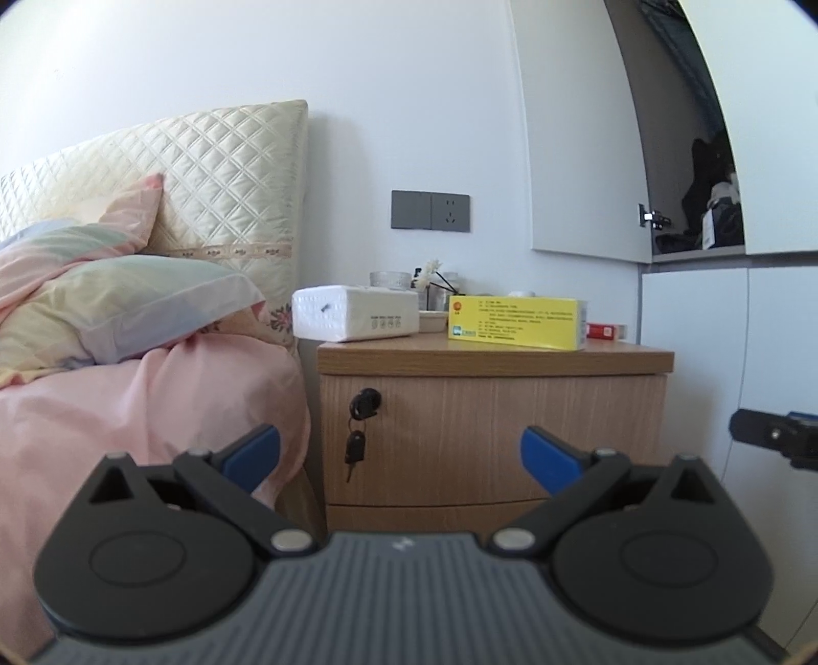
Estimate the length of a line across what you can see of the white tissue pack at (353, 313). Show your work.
Real size ≈ 15.8 cm
Edges: (292, 313), (418, 313)
Size in the image = 418 - 292 = 126 px
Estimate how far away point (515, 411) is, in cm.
37.0
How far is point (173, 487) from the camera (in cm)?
7.7
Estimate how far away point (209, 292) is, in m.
0.41
